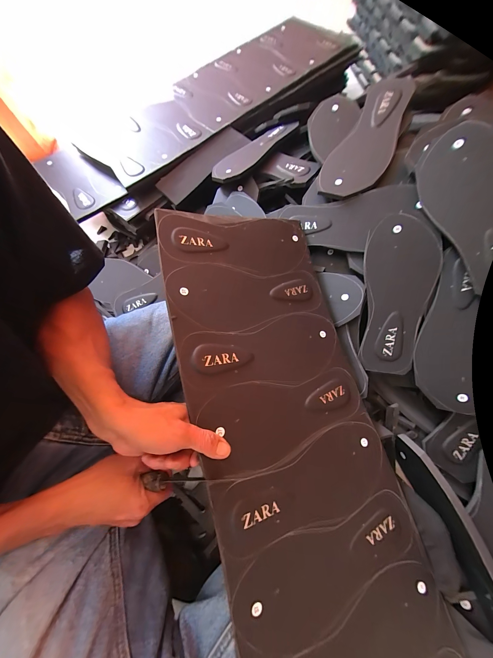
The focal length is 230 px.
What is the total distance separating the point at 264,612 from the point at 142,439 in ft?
0.710

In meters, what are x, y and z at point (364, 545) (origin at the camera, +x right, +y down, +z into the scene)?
(0.146, 0.268, 0.281)

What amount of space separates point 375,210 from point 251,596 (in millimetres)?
521

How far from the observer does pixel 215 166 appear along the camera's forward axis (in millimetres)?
512

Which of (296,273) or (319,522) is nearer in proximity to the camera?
(319,522)

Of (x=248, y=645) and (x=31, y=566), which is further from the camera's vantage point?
(x=31, y=566)

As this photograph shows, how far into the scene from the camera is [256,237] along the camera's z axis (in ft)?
1.203

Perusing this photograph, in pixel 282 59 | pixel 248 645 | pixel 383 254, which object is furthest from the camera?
pixel 282 59

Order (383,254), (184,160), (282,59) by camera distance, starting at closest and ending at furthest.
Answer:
(383,254)
(184,160)
(282,59)

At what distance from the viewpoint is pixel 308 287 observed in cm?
38.2

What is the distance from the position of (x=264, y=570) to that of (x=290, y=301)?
32.6 centimetres

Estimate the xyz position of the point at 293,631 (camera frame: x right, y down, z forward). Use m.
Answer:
(0.049, 0.314, 0.236)

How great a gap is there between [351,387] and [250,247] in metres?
0.268

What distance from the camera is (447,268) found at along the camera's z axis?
336mm

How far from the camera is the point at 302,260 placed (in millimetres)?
396

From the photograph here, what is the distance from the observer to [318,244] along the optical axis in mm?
409

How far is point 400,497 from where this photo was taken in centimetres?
31.3

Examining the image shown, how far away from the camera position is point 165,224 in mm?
308

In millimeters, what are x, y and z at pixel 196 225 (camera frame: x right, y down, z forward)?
(-72, -148, 327)

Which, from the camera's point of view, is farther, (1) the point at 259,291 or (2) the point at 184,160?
(2) the point at 184,160

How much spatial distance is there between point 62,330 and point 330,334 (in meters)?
0.366

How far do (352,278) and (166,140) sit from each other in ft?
1.757

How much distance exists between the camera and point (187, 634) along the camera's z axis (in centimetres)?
24.3
